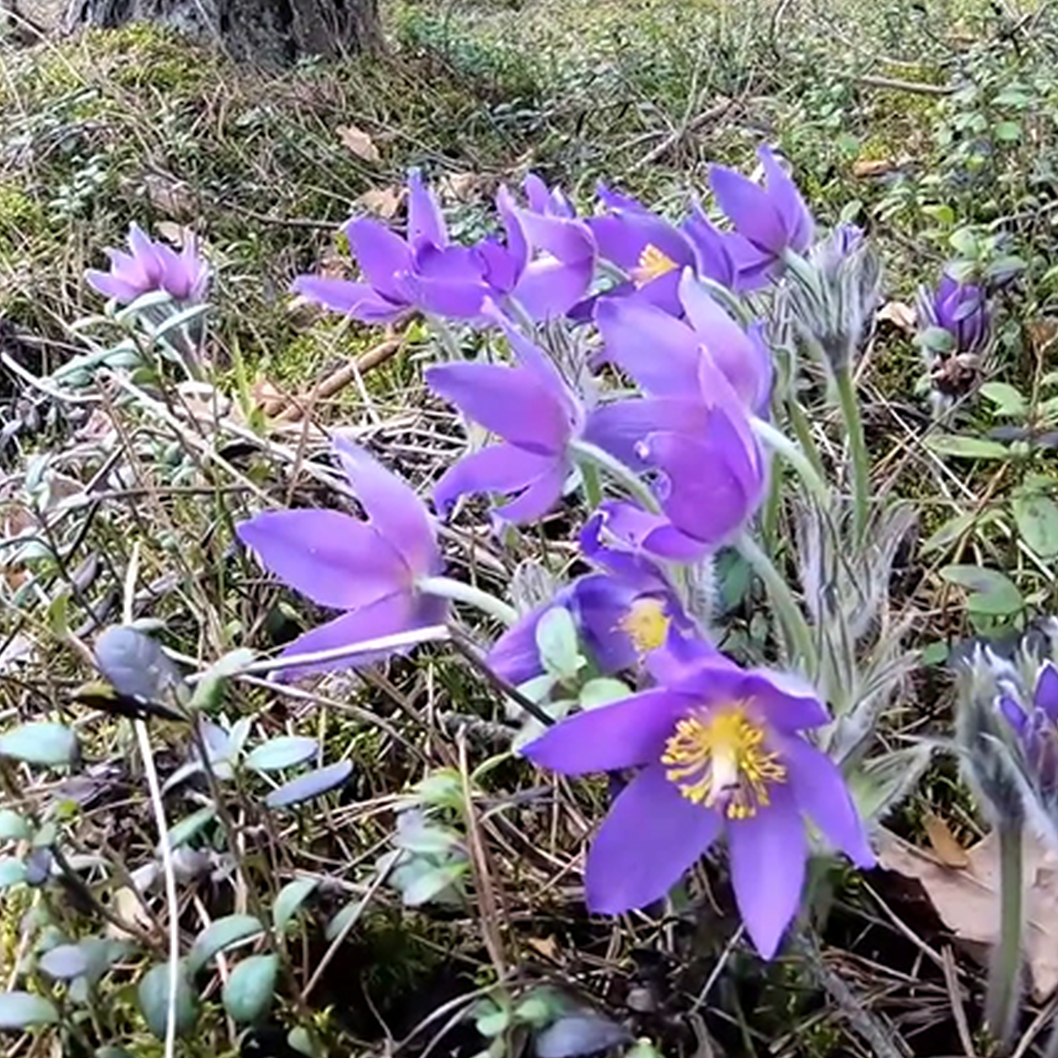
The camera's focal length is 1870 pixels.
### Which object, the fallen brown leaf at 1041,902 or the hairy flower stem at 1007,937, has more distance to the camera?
the fallen brown leaf

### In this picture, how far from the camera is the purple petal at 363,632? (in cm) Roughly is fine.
34 cm

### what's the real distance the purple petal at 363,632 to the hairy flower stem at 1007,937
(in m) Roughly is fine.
0.13 m

